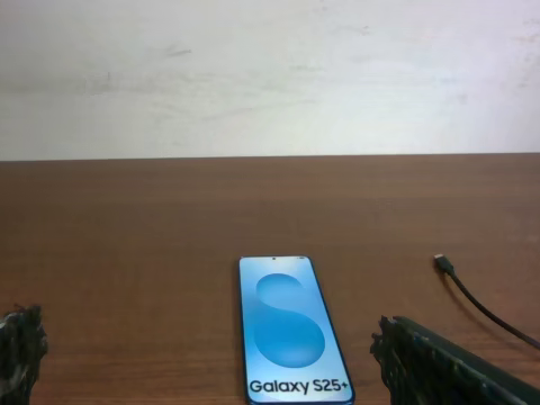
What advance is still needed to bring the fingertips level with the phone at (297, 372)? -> roughly 11.5 centimetres
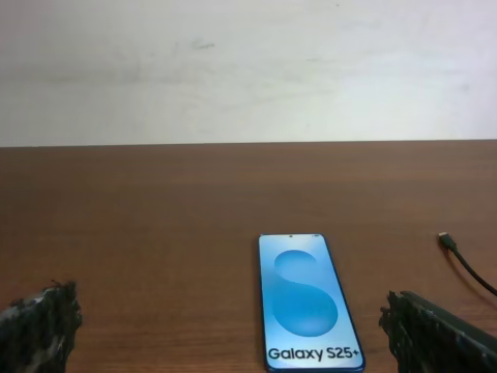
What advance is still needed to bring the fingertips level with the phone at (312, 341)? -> roughly 11.6 centimetres
